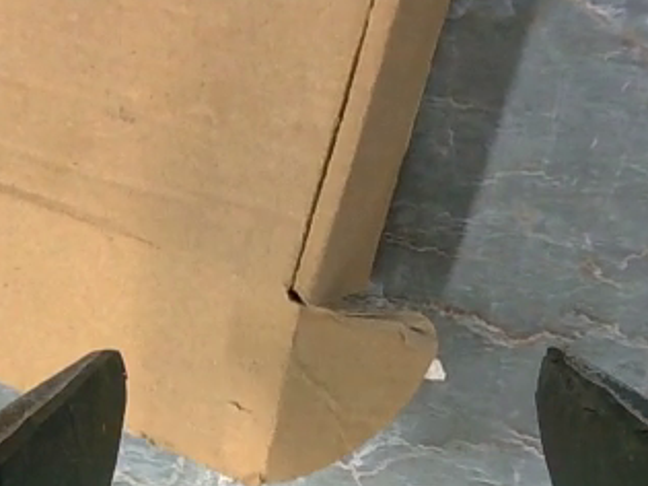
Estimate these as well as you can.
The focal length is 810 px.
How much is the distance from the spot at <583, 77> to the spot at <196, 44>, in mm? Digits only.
96
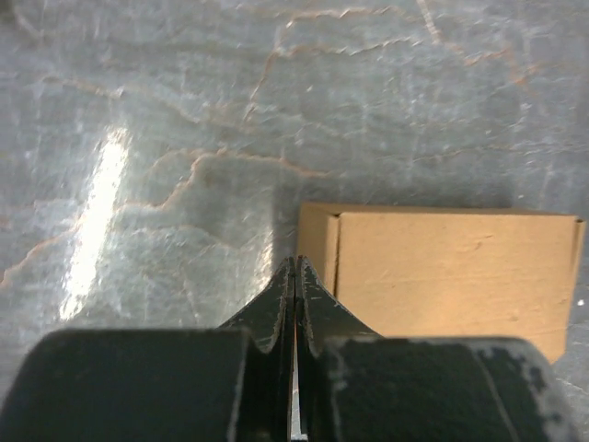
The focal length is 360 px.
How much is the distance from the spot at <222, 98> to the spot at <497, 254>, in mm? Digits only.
184
